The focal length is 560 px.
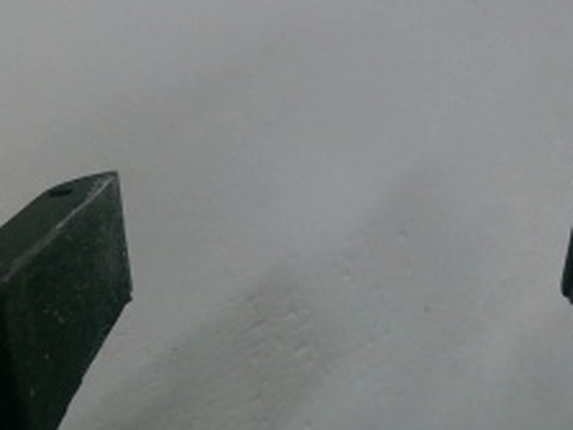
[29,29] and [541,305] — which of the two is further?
[29,29]

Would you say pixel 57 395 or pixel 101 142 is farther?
pixel 101 142

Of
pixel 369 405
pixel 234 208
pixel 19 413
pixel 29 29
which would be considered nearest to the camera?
pixel 19 413

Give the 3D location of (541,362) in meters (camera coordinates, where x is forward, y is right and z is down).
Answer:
(0.138, 0.065, 0.037)

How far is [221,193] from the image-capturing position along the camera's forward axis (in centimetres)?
15.7

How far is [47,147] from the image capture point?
0.532ft

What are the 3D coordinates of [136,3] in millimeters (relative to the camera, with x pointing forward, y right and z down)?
(185, -49, -70)

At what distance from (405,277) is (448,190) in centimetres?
3.0

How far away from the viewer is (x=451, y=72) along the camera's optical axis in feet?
0.58

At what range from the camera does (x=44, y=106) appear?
0.17 m

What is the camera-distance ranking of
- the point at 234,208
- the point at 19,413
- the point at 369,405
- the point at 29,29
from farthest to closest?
the point at 29,29, the point at 234,208, the point at 369,405, the point at 19,413

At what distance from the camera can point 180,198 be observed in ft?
0.51

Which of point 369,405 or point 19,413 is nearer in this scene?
point 19,413

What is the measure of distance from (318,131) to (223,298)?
5.7 centimetres

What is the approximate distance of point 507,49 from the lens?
18.1 centimetres

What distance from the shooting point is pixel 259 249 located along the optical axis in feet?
0.49

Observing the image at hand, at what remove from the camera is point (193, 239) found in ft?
0.50

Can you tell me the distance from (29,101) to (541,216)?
0.15 m

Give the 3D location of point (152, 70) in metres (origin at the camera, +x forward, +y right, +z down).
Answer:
(0.174, -0.041, -0.045)

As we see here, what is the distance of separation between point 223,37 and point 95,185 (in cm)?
10.0

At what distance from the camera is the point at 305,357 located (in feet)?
0.45

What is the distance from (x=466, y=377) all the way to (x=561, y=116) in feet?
0.29

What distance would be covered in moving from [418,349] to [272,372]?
0.122 ft
